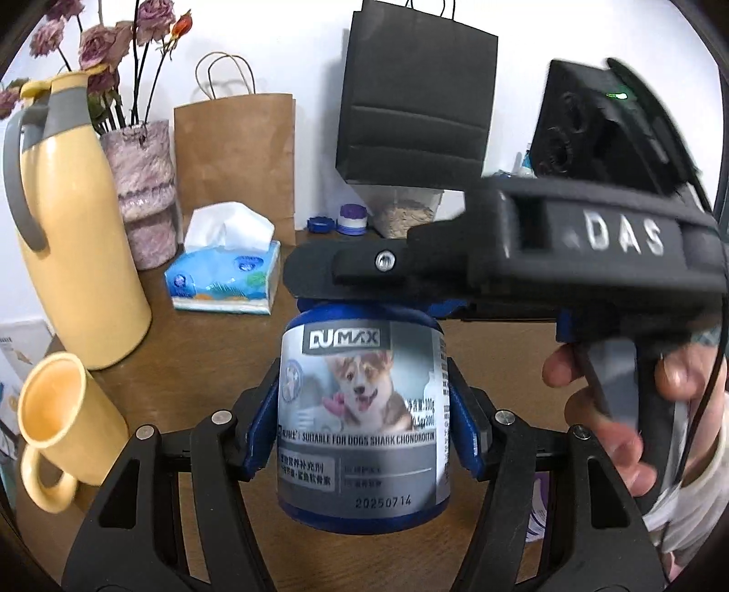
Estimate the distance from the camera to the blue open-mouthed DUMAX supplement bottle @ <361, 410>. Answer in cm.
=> Approx. 7.0 cm.
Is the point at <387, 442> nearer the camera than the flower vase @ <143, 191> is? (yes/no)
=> Yes.
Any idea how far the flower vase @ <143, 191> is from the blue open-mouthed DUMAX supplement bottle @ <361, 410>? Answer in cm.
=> Approx. 43.5 cm.
